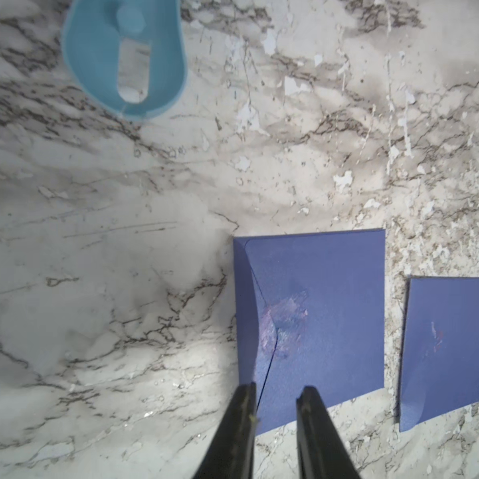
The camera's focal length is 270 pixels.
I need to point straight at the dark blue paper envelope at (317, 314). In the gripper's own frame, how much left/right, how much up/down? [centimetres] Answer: 2.8 to the right, 2.6 down
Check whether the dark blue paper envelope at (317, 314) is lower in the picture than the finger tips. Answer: no
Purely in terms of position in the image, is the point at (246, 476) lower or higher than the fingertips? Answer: lower
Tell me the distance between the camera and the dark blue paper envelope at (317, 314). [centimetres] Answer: 17.0
